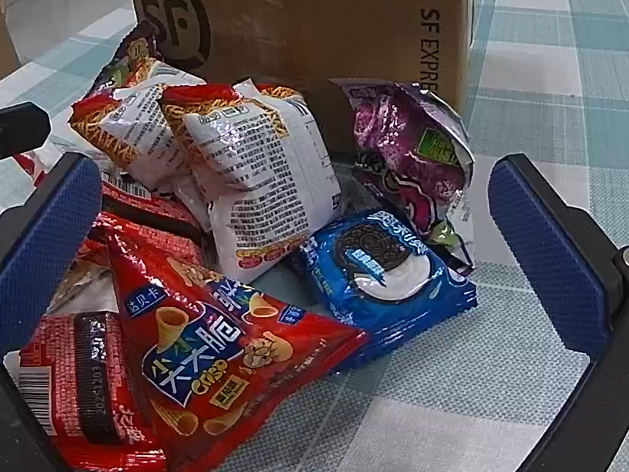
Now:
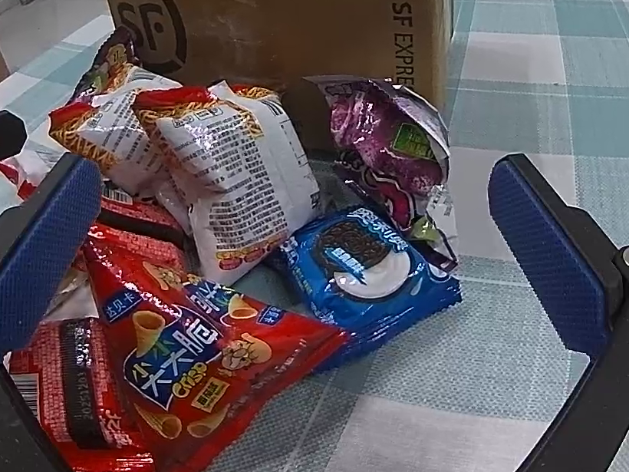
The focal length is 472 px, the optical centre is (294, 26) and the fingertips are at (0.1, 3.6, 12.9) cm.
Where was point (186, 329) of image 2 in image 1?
[210, 326]
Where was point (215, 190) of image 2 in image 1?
[239, 188]
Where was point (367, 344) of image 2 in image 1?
[384, 346]
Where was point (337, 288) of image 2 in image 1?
[357, 290]
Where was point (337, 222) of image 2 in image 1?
[357, 225]
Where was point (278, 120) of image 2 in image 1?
[303, 120]
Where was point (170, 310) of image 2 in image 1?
[194, 307]
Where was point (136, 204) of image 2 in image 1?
[154, 199]
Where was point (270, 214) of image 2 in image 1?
[292, 214]
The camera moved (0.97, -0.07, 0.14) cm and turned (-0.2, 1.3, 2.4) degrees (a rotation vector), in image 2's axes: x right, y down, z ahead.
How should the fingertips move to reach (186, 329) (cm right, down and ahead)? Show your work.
In image 1: (210, 326)
Lens distortion: too large to triangulate
Estimated depth ≈ 13.8 cm
Right of the camera ≈ -3.8 cm
Down from the camera ≈ 10.7 cm
From the fingertips = (right, down, depth) - fingertips = (-3.8, 10.7, 13.8) - (0.1, 3.6, 12.9) = (-3.9, 7.1, 0.9) cm
Between the fingers? no
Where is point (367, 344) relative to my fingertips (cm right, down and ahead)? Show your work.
In image 1: (384, 346)
Lens distortion: too large to triangulate
Estimated depth ≈ 17.4 cm
Right of the camera ≈ 3.3 cm
Down from the camera ≈ 14.3 cm
From the fingertips = (right, down, depth) - fingertips = (3.3, 14.3, 17.4) - (0.1, 3.6, 12.9) = (3.2, 10.7, 4.5) cm
Between the fingers? no
